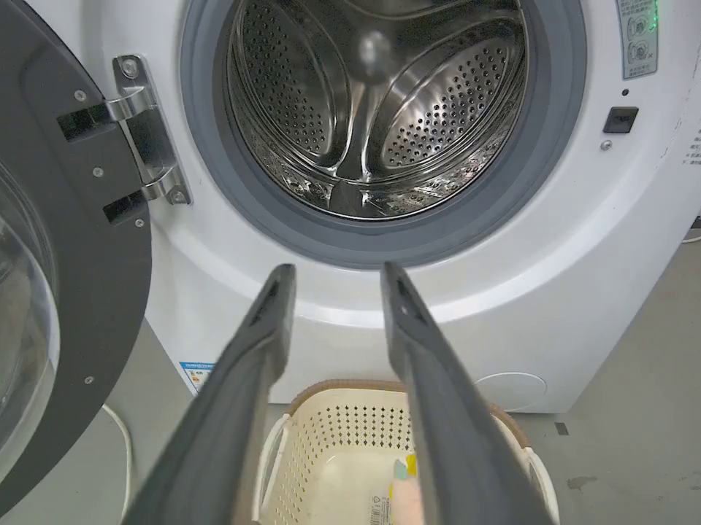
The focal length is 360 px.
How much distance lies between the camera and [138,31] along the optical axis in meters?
0.28

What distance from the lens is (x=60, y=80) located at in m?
0.24

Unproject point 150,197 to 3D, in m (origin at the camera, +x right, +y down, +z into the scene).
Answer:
(-0.191, -0.062, 0.332)

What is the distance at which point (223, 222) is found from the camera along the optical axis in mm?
392

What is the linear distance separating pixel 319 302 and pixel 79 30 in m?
0.35

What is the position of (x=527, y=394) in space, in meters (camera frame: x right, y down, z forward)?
(0.260, 0.196, 0.530)

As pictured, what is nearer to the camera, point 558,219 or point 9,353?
point 9,353

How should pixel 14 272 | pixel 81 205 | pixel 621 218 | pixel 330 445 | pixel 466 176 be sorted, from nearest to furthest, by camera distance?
pixel 14 272 < pixel 81 205 < pixel 621 218 < pixel 466 176 < pixel 330 445

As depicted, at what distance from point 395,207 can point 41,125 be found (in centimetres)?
35.3

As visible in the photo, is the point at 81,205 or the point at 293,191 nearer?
the point at 81,205

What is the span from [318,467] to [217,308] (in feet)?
0.95

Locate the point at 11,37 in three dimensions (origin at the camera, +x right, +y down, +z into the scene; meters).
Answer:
(-0.217, -0.144, 0.208)

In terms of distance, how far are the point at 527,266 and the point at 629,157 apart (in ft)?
0.46

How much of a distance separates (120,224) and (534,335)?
46.8 cm

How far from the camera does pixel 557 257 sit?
37.7 cm

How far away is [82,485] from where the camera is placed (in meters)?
0.55

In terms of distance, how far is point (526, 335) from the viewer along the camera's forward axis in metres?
0.44

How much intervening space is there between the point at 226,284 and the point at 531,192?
348 millimetres

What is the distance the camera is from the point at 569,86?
10.88 inches

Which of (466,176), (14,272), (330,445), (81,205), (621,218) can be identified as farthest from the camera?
(330,445)

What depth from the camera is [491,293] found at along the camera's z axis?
1.374 feet

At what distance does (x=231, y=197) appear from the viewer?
1.205ft

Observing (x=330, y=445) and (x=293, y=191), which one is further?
(x=330, y=445)
